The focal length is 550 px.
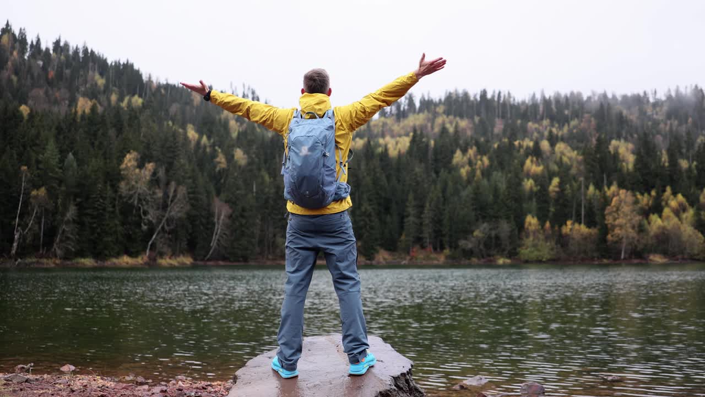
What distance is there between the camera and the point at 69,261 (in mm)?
78625

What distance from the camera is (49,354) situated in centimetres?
1567

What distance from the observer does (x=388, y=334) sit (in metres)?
20.9

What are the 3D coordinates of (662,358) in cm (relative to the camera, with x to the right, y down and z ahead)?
(884, 454, 1573)

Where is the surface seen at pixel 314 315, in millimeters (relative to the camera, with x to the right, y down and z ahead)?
(-1869, 5715, 26969)

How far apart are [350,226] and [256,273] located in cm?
6723

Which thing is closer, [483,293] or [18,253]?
[483,293]

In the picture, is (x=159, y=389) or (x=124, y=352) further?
(x=124, y=352)

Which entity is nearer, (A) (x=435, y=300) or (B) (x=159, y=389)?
(B) (x=159, y=389)

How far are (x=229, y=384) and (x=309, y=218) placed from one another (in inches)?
239

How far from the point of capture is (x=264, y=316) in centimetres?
2642

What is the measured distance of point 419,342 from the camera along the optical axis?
19109mm

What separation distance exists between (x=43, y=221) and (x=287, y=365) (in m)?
83.0

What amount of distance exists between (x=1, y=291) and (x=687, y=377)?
38369 mm

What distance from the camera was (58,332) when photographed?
19953 millimetres

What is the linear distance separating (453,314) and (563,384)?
48.6 ft

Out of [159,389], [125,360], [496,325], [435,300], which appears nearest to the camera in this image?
[159,389]

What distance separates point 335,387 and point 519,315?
22583mm

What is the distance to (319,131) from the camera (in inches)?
238

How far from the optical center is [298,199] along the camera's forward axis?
607 cm

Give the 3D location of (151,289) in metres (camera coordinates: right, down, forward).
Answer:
(-14.96, 6.77, 41.03)

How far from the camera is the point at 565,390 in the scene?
1229 cm

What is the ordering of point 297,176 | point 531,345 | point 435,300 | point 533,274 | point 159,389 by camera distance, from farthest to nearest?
point 533,274, point 435,300, point 531,345, point 159,389, point 297,176
